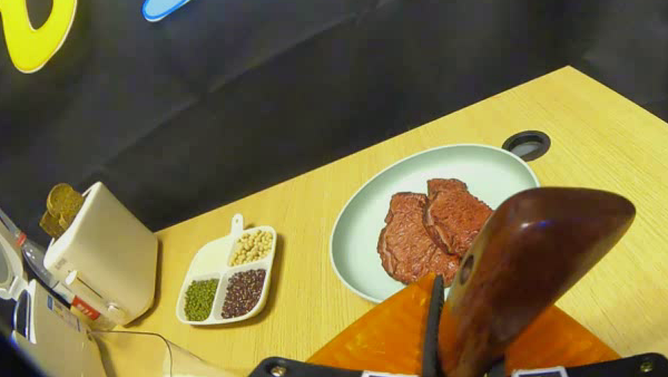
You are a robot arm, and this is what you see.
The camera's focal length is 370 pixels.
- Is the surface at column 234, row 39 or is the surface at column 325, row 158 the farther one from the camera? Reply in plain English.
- The surface at column 325, row 158 is the more distant one.
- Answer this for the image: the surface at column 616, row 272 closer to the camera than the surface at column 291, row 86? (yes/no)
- yes
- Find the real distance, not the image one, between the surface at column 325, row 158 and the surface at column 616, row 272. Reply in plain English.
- ~20.0 inches
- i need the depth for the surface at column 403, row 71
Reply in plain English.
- Estimated at 20.9 inches.
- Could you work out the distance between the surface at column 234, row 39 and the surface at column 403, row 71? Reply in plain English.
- Around 11.3 inches, point to point.
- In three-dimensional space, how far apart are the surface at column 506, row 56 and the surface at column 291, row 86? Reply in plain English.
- Roughly 14.1 inches in a straight line.
